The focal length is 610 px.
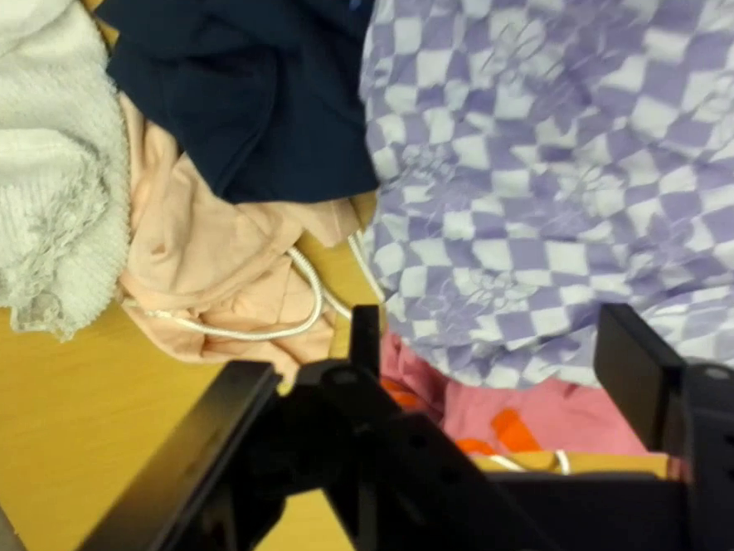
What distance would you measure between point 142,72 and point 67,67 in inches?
2.45

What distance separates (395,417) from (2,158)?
1.191 feet

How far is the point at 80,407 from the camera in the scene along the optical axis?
0.510 meters

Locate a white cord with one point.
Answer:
(256, 336)

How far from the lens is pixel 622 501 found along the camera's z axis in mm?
92

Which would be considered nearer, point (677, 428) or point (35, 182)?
point (677, 428)

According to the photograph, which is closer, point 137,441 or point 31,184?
point 31,184

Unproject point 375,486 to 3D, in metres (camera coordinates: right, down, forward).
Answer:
(0.001, 0.034, 0.099)

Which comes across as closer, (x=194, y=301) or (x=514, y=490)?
(x=514, y=490)

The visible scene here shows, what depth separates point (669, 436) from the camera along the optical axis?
0.112m

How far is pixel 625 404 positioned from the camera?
13.7 centimetres

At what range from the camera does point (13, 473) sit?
541mm

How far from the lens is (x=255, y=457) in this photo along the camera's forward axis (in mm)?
99

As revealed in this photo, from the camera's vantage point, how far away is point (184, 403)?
49.8 centimetres

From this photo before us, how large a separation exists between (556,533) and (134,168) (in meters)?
0.377

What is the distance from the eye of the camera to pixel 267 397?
0.360 ft

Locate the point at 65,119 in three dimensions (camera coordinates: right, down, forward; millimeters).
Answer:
(-187, -97, 386)

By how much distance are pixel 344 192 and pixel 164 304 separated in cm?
15.2
